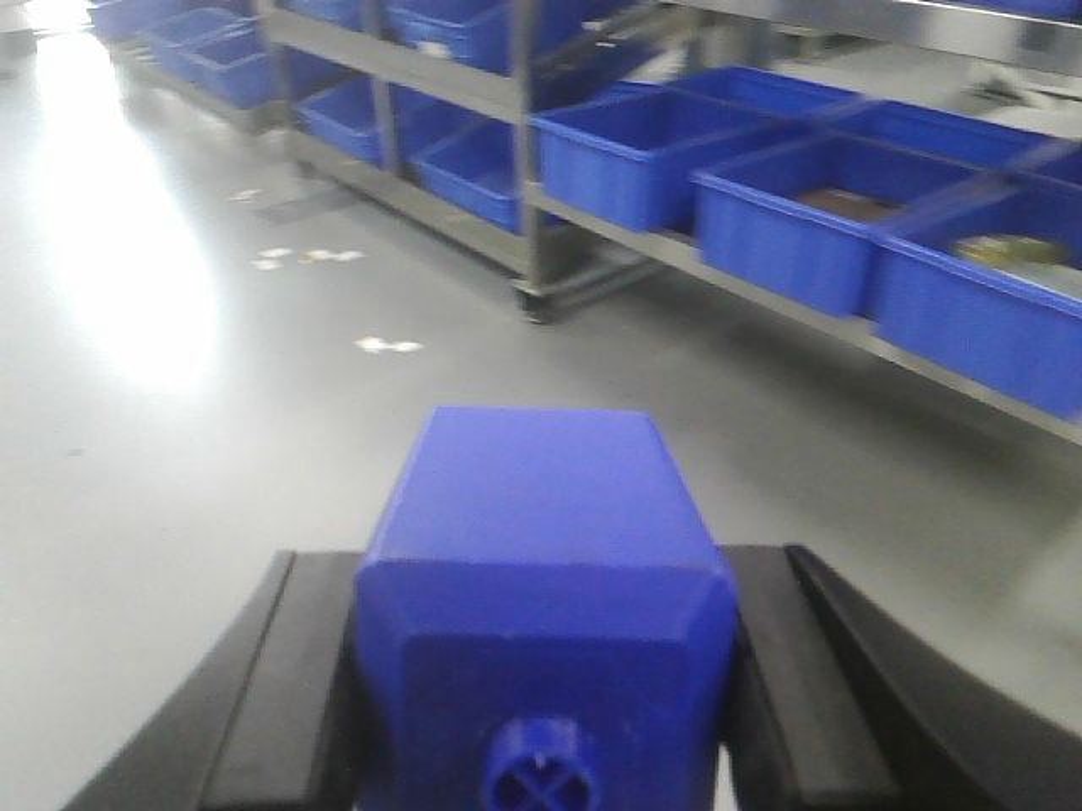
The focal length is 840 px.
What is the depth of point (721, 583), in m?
0.096
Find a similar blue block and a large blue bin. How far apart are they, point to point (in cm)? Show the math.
Similar blue block: pixel (802, 252), depth: about 142.6 cm
Large blue bin: pixel (546, 590), depth: about 9.3 cm
Gap across the image: about 50.3 cm
Depth gap = 142.6 - 9.3 = 133.3 cm
Distance = sqrt(gap across the image^2 + depth gap^2) = sqrt(50.3^2 + 133.3^2) = 142.5 cm
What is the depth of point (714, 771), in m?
0.100
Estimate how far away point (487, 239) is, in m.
2.374
